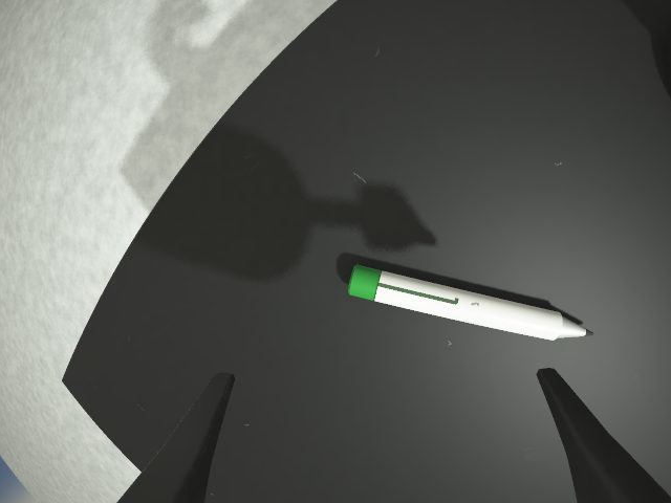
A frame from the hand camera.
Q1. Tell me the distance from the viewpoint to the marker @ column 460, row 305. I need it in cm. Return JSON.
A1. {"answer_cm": 16.2}

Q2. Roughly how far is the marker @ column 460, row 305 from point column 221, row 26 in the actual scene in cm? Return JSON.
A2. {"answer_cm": 101.7}

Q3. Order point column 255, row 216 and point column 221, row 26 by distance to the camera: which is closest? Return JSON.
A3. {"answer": "point column 255, row 216"}

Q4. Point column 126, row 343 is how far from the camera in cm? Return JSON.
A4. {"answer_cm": 23.4}

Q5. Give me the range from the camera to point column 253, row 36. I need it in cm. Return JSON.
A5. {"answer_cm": 81.9}

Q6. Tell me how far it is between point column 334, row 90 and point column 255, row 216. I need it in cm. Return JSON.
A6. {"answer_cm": 7.9}

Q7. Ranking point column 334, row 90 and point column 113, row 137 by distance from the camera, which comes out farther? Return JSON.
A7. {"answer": "point column 113, row 137"}

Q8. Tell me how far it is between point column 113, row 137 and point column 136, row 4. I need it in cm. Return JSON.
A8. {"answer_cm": 47.2}

